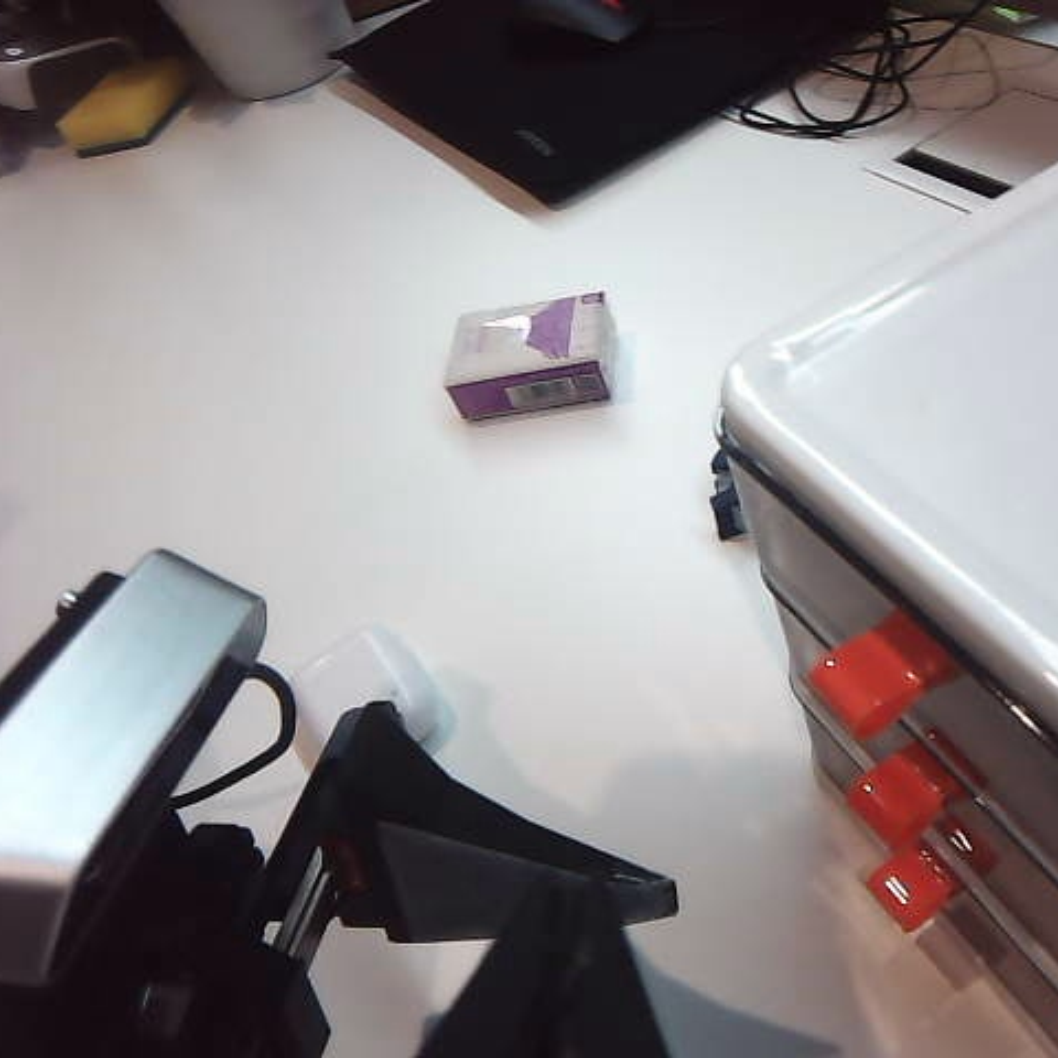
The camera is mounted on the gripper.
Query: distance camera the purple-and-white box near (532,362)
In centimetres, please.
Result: It's 46.3 centimetres away.
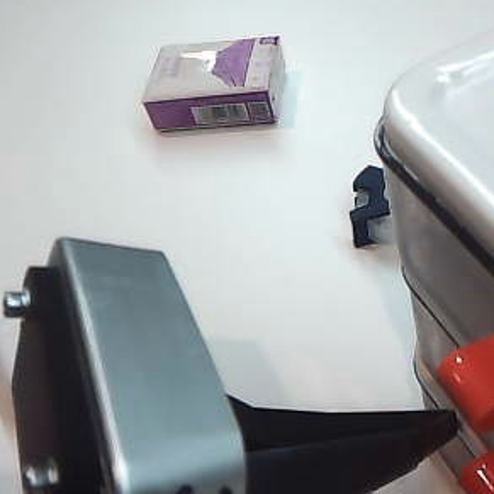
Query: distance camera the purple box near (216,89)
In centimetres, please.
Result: It's 43.6 centimetres away.
